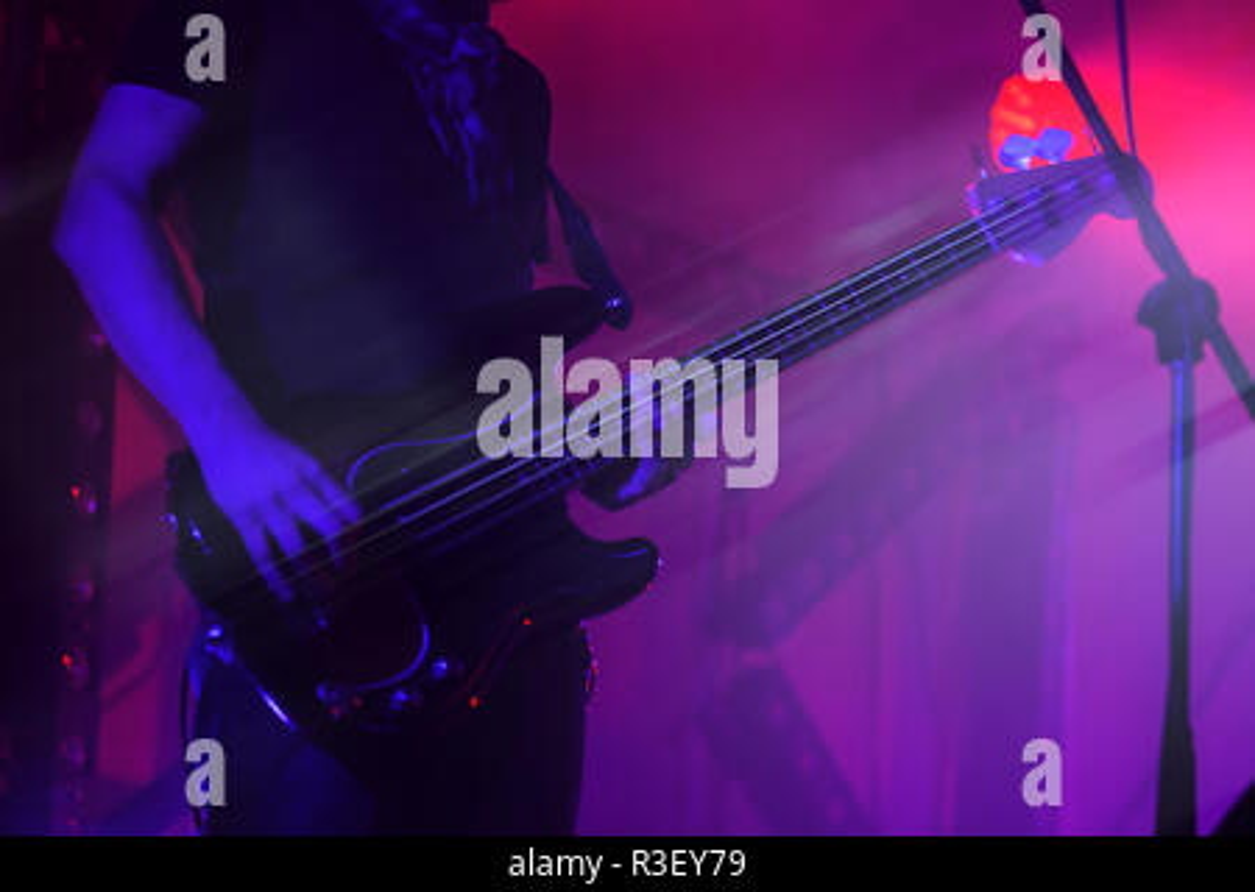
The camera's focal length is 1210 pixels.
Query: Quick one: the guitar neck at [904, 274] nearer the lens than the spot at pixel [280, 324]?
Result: Nope
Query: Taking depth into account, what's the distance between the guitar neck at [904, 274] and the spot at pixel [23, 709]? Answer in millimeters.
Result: Around 1103 millimeters
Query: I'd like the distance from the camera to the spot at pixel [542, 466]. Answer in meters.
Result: Around 1.077 meters
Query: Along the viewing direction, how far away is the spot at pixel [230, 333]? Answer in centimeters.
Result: Around 105.0 centimeters
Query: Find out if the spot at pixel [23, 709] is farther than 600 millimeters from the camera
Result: Yep
